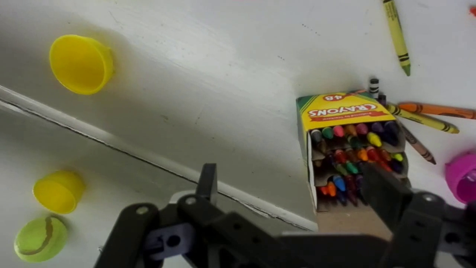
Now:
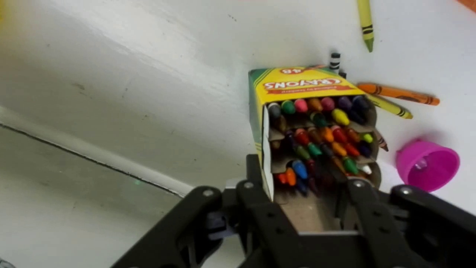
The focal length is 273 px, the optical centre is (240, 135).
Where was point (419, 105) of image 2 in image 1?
[465, 120]
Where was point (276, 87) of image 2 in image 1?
[319, 114]
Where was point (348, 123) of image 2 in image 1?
[380, 144]
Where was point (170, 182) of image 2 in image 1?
[233, 191]
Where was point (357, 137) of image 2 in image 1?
[389, 156]
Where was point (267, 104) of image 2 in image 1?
[310, 131]
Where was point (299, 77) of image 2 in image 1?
[339, 104]
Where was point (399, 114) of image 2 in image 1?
[444, 129]
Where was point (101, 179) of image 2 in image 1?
[179, 188]
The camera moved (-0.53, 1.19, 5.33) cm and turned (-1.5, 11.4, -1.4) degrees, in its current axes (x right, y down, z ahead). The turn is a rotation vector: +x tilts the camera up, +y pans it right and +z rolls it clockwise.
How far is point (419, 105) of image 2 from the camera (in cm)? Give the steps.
Same point in image 1: (465, 120)
Lens distortion: small
Without the rotation = (465, 120) rotated by (1.5, -11.4, 1.4) degrees = (386, 119)
Parallax in x = 386 - 419 = -33 px
Pixels from centre = 386 - 240 = 146 px
Depth = (focal length * move right - pixels from centre * move ahead) / parallax = (273 * (-0.53) - 146 * 5.33) / (-33) = (-144.69 - 778.18) / (-33) = -922.87 / (-33) = 28.0 cm
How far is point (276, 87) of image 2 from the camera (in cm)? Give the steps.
Same point in image 1: (319, 114)
Lens distortion: small
Without the rotation = (319, 114) rotated by (1.5, -11.4, 1.4) degrees = (263, 109)
Parallax in y = 109 - 87 = 22 px
Pixels from centre = 109 - 135 = -26 px
Depth = (focal length * move down - pixels from centre * move ahead) / parallax = (273 * 1.19 - (-26) * 5.33) / 22 = (324.87 - (-138.58)) / 22 = 463.45 / 22 = 21.1 cm
